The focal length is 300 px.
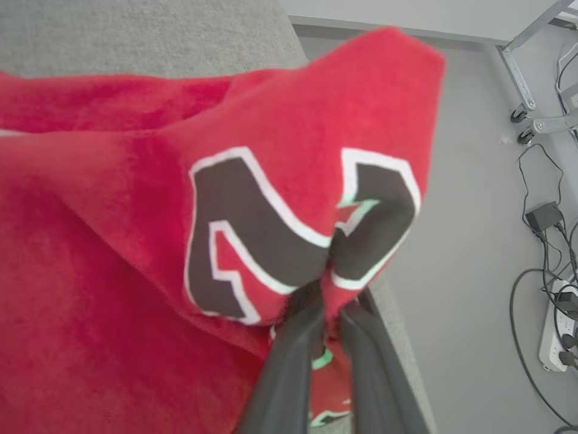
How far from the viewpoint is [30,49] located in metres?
0.171

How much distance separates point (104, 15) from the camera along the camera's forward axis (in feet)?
0.651

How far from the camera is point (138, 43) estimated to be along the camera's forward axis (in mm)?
198

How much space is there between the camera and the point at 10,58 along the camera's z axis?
0.165 metres

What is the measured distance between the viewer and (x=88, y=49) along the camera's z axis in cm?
18.3

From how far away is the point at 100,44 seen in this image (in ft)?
0.616

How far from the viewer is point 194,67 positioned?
0.206m

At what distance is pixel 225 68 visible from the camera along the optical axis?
0.217m
